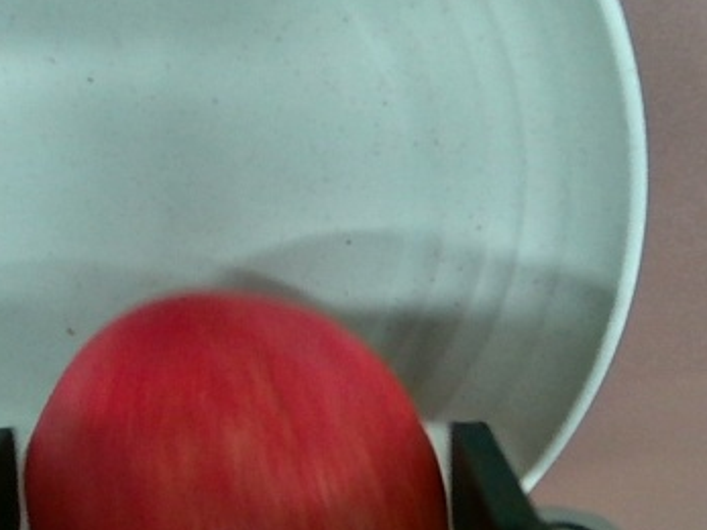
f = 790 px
From the end effector fingertips to the red fruit at (235, 496) it is 5.7 centimeters.
